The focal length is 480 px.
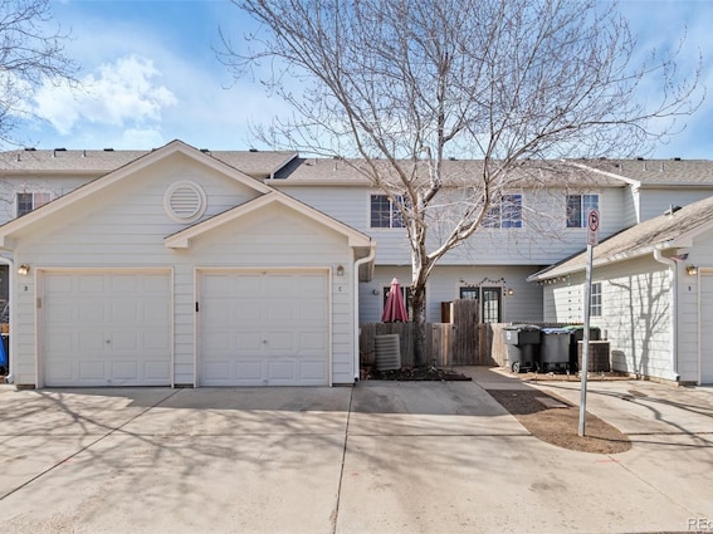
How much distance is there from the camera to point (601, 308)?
12.5 m

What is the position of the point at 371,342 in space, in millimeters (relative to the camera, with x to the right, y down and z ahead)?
(389, 1913, 12065)

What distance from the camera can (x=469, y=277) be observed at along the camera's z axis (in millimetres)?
16485

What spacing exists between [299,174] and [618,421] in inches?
486

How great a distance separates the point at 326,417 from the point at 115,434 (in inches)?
109

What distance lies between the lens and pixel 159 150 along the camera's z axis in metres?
9.21

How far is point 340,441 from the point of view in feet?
19.0

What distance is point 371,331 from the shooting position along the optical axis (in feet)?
39.8

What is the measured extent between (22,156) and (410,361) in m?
15.6

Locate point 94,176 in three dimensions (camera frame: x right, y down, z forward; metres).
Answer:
(-8.58, -2.97, 15.83)

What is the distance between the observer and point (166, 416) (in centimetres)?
703

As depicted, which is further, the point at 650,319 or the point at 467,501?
the point at 650,319

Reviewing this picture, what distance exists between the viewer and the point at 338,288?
9.17 m

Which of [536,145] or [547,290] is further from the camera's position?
[547,290]

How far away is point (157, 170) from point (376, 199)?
799 centimetres

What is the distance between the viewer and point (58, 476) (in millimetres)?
4791

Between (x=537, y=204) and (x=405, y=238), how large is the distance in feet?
14.4

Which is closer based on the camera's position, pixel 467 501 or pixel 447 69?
pixel 467 501

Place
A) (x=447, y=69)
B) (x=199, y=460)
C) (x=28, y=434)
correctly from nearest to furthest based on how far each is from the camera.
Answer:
(x=199, y=460) → (x=28, y=434) → (x=447, y=69)

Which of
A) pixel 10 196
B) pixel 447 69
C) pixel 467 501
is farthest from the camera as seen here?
pixel 10 196

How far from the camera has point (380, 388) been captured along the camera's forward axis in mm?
8977

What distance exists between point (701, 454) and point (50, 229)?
1091cm

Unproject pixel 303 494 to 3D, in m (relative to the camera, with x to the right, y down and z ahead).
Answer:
(-0.48, 2.06, 4.32)
